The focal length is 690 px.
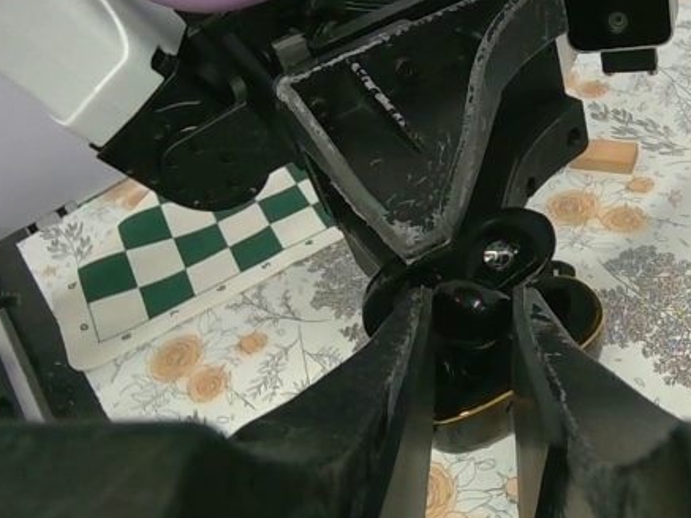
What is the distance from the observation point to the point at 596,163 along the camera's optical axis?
507 millimetres

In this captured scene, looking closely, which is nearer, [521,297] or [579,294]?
[521,297]

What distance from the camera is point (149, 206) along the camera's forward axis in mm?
626

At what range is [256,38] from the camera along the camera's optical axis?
297 mm

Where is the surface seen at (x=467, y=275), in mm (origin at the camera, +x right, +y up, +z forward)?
(30, -4, 165)

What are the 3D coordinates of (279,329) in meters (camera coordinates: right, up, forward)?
(-0.044, -0.049, 0.500)

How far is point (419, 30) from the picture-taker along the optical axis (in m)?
0.213

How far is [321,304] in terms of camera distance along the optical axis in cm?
50.4

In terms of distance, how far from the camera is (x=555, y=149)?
24.0 cm

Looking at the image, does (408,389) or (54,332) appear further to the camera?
(54,332)

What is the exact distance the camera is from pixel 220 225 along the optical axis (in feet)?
1.987

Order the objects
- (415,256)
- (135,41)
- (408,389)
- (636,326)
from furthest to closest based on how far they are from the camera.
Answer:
1. (636,326)
2. (135,41)
3. (415,256)
4. (408,389)

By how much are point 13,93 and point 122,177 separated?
13.0 cm

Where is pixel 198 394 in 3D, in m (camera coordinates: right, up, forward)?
(-0.094, -0.089, 0.482)

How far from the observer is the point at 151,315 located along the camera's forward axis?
0.553 m

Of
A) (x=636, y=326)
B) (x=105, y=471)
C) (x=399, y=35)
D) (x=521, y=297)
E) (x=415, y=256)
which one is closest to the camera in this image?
(x=105, y=471)

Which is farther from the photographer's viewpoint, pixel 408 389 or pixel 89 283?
pixel 89 283

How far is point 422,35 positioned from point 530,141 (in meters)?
0.052

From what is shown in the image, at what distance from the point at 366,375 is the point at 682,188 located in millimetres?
448

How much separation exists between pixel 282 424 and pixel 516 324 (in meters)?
0.060

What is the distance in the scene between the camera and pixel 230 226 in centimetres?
60.0

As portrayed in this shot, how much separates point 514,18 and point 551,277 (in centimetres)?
9.1

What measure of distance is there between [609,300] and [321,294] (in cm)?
20.5
